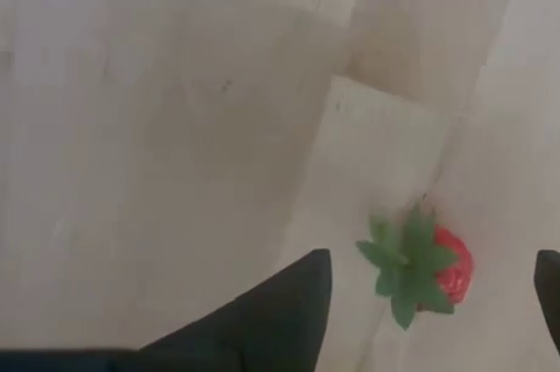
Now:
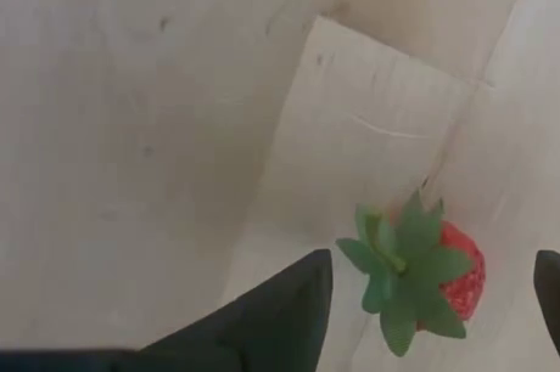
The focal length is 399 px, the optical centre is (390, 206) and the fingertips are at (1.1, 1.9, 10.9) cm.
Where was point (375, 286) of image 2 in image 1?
[385, 276]
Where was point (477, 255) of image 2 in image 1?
[465, 252]
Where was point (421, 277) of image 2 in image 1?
[420, 270]
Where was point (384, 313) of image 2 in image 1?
[393, 297]
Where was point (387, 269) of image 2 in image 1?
[394, 263]
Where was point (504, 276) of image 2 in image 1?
[493, 267]
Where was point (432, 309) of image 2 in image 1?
[429, 294]
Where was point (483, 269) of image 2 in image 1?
[471, 262]
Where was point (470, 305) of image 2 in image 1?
[460, 290]
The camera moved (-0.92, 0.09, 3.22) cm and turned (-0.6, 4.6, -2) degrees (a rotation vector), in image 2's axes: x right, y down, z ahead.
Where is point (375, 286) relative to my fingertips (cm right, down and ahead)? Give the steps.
In image 1: (385, 276)
Lens distortion: small
With the camera's turn undone = (385, 276) rotated by (0.6, -4.6, 2) degrees = (351, 271)
Disparity in x = 351 − 375 = -24 px
Pixels from centre = 351 − 390 = -39 px
Depth = (focal length × move right − pixels from centre × move ahead) / disparity = (399 × (-0.92) − (-39) × 3.22) / (-24) = (-367.08 − (-125.58)) / (-24) = -241.5 / (-24) = 10.1 cm
Right of the camera = (x − centre x) × depth / focal length = (375 − 390) × 10.1 / 399 = -0.4 cm
Down from the camera = (y − centre y) × depth / focal length = (286 − 206) × 10.1 / 399 = 2.0 cm
From the fingertips = (right, down, depth) − fingertips = (-0.4, 2.0, 10.1) − (1.1, 1.9, 10.9) = (-1.5, 0.1, -0.8) cm
Between the fingers? yes
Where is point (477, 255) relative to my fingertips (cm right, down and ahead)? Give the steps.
In image 1: (465, 252)
Lens distortion: small
With the camera's turn undone = (465, 252) rotated by (0.6, -4.6, 2) degrees = (431, 249)
Disparity in x = 431 − 477 = -46 px
Pixels from centre = 431 − 390 = 41 px
Depth = (focal length × move right − pixels from centre × move ahead) / disparity = (399 × (-0.92) − 41 × 3.22) / (-46) = (-367.08 − 132.02) / (-46) = -499.1 / (-46) = 10.8 cm
Right of the camera = (x − centre x) × depth / focal length = (477 − 390) × 10.8 / 399 = 2.4 cm
Down from the camera = (y − centre y) × depth / focal length = (255 − 206) × 10.8 / 399 = 1.3 cm
From the fingertips = (right, down, depth) − fingertips = (2.4, 1.3, 10.8) − (1.1, 1.9, 10.9) = (1.3, -0.6, -0.1) cm
Between the fingers? yes
